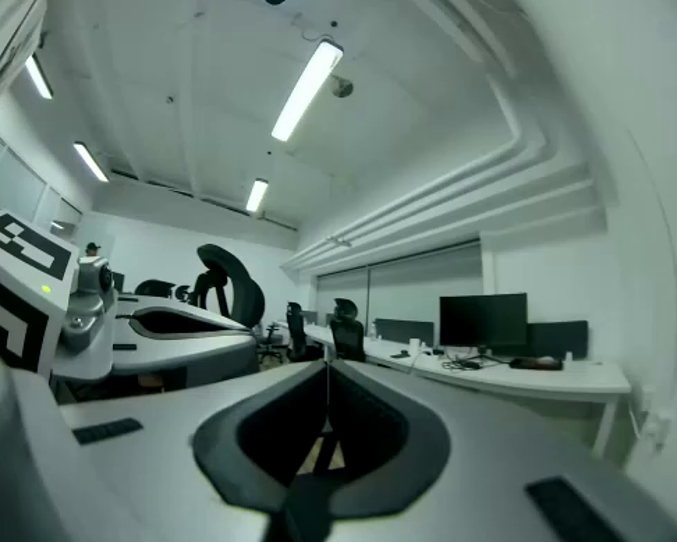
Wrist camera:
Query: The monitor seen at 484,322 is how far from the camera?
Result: 1.27 m
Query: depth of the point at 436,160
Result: 1.96 m
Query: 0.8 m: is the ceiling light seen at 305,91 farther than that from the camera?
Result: Yes
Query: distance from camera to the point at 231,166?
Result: 3.08 m
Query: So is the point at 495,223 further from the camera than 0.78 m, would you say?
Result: Yes
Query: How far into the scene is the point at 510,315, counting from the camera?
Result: 1.18 m
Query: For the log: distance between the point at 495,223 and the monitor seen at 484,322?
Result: 0.82 m
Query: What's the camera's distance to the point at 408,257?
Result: 2.49 m
